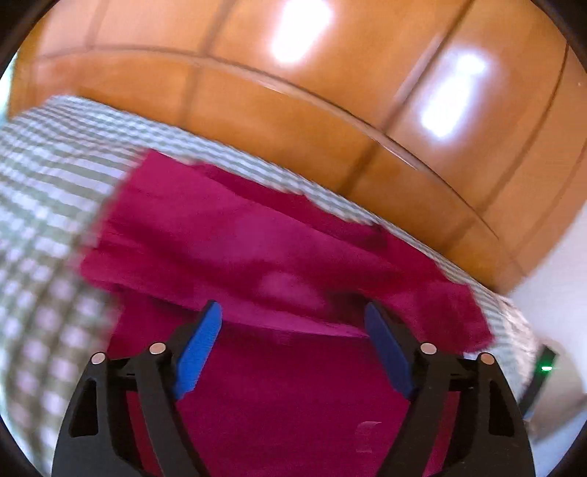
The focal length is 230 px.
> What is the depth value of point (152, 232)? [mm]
Roughly 167 mm from the viewpoint.
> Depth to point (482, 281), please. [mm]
Looks like 734 mm.
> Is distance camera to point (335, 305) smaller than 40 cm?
Yes
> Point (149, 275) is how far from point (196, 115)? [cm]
Best guess: 38.2 cm.
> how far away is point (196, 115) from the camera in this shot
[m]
It's roughly 0.382 m from the lens.
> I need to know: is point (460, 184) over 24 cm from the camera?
Yes
